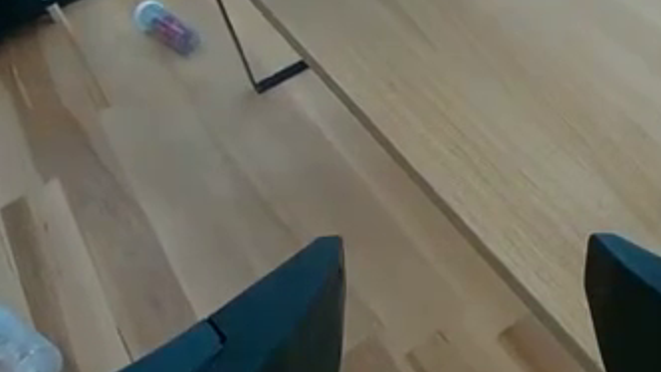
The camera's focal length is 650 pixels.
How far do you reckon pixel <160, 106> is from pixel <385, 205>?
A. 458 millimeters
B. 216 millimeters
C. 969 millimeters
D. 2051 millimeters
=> B. 216 millimeters
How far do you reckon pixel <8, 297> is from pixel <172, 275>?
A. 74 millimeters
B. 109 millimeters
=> B. 109 millimeters
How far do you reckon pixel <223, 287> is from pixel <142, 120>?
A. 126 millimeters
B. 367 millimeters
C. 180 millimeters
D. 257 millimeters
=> C. 180 millimeters
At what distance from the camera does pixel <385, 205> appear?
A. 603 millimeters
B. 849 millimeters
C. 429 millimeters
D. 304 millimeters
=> C. 429 millimeters
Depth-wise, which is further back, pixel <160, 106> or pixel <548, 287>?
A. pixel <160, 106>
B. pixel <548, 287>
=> A. pixel <160, 106>
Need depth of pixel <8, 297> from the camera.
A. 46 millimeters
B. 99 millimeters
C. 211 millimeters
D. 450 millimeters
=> D. 450 millimeters
